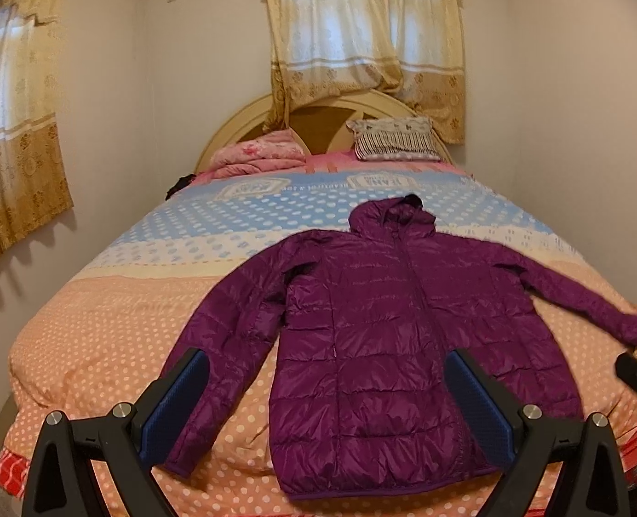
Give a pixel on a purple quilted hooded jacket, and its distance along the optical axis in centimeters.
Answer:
(397, 338), 37.4 centimeters

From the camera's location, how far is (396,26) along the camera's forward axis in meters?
1.411

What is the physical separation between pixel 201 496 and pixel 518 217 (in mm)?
1086

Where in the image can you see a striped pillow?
[392, 140]

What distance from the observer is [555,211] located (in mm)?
1362

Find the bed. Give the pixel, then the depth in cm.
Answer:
(107, 319), 46.3 cm

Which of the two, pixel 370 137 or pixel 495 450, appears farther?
pixel 370 137

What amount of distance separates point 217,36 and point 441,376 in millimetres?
2331

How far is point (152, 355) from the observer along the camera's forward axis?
0.388 meters

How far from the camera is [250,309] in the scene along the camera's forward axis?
1.498ft

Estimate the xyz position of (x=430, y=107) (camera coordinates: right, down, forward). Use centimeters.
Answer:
(78.4, -107.4, 171.3)

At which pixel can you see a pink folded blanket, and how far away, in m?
[259, 154], 1.503 m

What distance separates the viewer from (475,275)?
0.491 meters

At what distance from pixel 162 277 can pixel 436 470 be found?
0.648 m

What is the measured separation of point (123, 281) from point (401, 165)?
1424 millimetres

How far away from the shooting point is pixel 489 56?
1.407 metres

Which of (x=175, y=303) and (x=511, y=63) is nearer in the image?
(x=175, y=303)

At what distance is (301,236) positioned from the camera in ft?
2.024

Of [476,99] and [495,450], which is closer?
[495,450]

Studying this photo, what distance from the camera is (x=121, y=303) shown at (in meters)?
0.510

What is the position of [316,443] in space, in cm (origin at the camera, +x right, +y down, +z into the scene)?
(-0.3, 19.2, 25.4)
